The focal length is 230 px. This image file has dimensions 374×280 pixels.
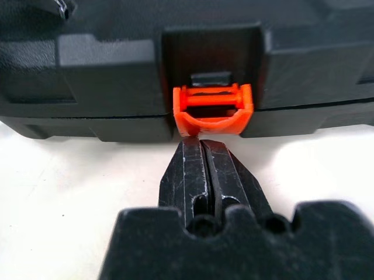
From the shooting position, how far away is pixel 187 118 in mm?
88

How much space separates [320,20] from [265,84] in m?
0.024

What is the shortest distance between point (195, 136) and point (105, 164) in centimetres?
4.8

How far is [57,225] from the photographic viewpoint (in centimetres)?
10.1

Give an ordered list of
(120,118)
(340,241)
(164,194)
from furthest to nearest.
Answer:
(120,118) → (164,194) → (340,241)

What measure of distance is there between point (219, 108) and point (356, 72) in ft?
0.154

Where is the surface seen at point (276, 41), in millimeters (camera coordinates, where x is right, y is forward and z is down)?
(28, 71, -30)

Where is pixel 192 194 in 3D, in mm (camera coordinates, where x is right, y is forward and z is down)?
(2, 63, 15)

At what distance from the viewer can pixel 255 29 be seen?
0.239 feet

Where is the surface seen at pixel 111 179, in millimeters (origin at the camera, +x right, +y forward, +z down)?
(-36, 112, 20)

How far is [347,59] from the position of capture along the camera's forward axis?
7.3 cm

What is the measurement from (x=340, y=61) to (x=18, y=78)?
112 millimetres

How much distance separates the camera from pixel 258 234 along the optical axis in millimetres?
55

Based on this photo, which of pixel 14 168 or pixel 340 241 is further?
pixel 14 168

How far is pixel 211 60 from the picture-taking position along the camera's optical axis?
81 millimetres

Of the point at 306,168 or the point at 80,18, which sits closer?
the point at 80,18

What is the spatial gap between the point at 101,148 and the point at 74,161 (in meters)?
0.014

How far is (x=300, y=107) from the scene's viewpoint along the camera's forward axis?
91 mm

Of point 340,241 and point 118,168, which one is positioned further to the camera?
point 118,168

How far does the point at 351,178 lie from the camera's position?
4.23 inches

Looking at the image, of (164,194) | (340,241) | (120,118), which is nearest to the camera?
(340,241)

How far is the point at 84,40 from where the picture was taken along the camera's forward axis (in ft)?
0.253

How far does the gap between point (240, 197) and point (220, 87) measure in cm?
4.3
